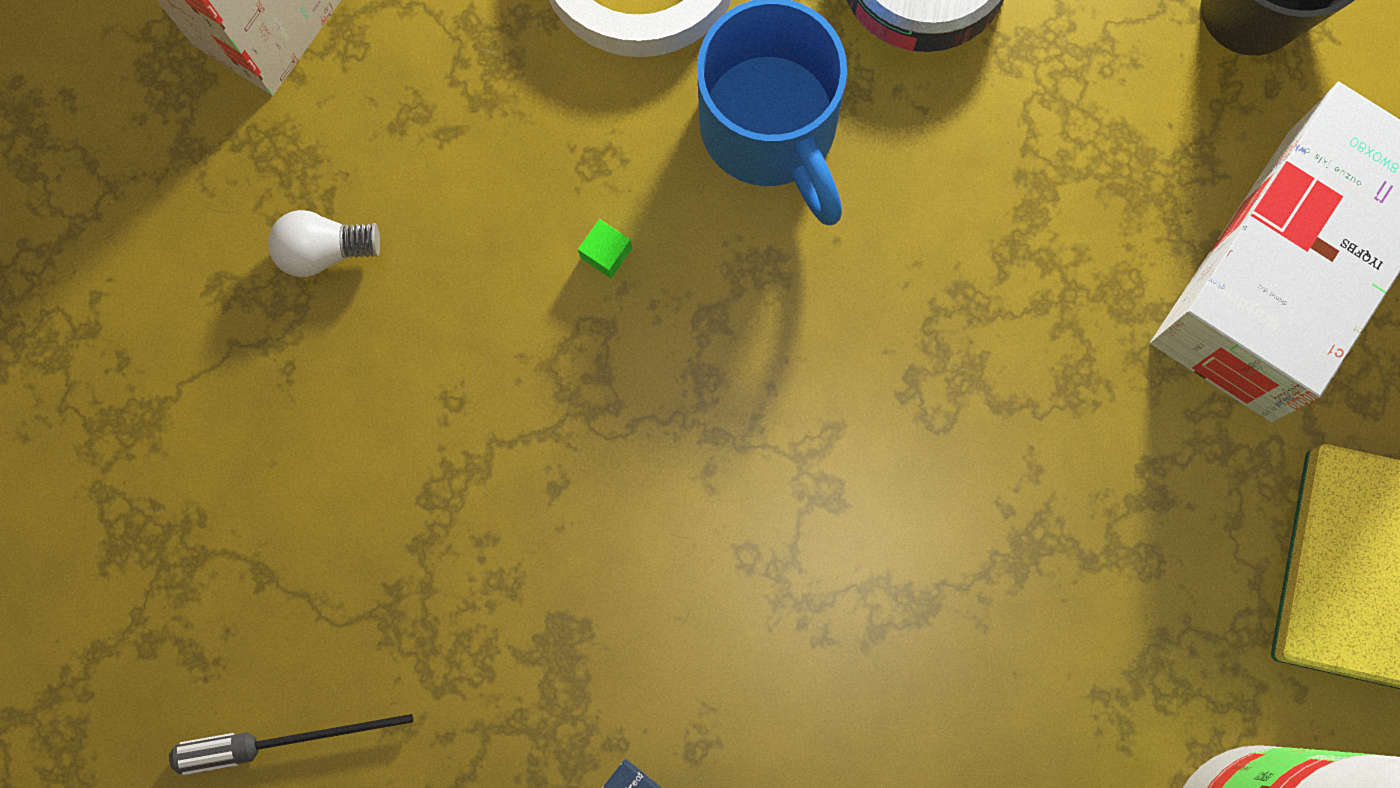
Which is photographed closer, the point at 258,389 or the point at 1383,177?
the point at 1383,177

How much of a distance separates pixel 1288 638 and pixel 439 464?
41.1 centimetres

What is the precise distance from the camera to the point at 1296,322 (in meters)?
0.828

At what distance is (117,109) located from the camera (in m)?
0.930

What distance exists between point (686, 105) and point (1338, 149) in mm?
312

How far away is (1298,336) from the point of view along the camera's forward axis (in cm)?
82.6

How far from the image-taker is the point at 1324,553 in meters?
0.862

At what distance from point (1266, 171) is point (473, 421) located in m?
0.406

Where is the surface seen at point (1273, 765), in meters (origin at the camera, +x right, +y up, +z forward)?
(0.241, -0.156, 0.773)

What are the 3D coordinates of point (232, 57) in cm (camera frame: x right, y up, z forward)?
(-22.7, 16.3, 89.5)

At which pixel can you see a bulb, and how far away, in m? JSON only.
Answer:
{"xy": [318, 242], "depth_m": 0.888}

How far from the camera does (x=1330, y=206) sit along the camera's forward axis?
836 millimetres

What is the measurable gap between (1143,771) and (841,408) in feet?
0.734

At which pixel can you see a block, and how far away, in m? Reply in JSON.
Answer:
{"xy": [605, 248], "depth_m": 0.896}

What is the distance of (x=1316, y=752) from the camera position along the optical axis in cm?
76.6

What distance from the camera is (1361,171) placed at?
0.839 m

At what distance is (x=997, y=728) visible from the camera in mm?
874

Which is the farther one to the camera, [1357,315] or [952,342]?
[952,342]

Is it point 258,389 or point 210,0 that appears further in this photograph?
point 258,389
